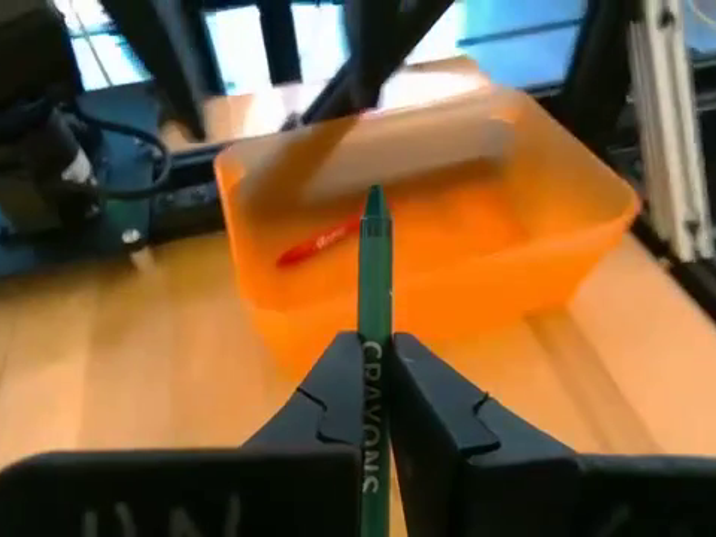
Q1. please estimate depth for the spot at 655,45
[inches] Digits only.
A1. 10.9

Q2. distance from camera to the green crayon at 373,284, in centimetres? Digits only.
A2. 10.5

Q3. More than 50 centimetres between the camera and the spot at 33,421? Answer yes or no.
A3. No.

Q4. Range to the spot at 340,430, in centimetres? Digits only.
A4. 6.3

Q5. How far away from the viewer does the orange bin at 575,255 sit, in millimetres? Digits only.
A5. 226

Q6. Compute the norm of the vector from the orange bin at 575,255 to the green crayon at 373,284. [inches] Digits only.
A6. 6.1

